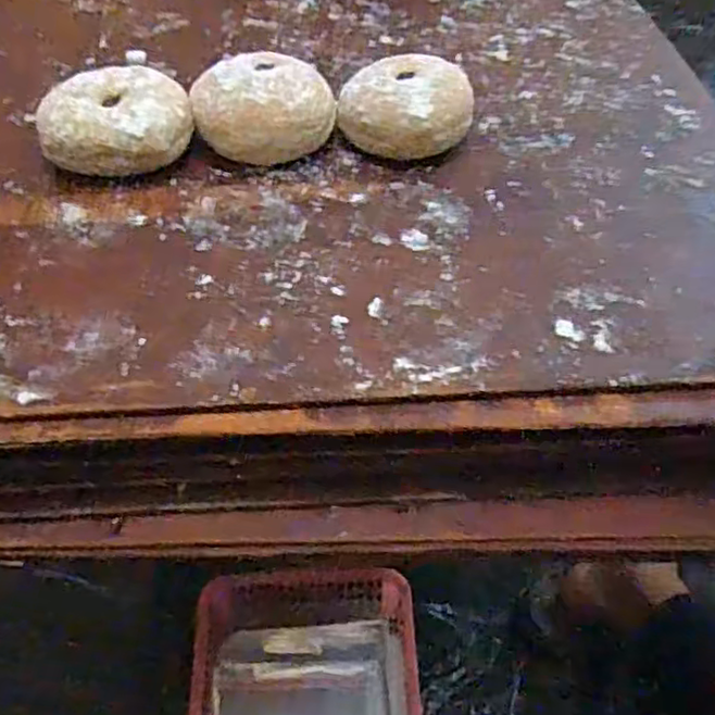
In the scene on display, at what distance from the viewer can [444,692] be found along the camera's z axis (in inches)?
27.41

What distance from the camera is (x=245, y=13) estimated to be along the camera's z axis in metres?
0.596

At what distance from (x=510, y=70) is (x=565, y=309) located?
259 mm

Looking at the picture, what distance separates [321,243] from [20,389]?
173 millimetres

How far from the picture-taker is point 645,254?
15.87 inches

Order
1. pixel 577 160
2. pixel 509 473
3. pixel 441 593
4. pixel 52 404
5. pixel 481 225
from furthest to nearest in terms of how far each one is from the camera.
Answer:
pixel 441 593, pixel 577 160, pixel 481 225, pixel 509 473, pixel 52 404

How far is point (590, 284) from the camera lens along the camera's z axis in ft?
1.270

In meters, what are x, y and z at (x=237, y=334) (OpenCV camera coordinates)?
(-0.060, -0.012, 0.357)

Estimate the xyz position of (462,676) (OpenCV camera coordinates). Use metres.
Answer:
(0.102, 0.312, 0.699)

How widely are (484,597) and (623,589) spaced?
135mm

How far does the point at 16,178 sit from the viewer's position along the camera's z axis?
43.2cm

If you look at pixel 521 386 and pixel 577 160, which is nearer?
pixel 521 386

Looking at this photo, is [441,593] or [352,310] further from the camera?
[441,593]

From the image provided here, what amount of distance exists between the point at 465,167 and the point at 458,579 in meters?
0.443

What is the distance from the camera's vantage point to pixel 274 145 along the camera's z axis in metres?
0.431

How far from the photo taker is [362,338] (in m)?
0.357

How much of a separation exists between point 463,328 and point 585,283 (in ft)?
0.254

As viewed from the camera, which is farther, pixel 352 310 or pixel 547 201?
pixel 547 201

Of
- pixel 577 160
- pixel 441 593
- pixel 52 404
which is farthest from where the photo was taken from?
pixel 441 593

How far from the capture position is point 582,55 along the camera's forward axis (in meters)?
0.561

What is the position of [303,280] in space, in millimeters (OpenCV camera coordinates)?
(-29, -41, 383)

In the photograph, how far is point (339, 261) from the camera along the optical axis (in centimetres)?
39.4

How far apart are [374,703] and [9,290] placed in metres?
0.472
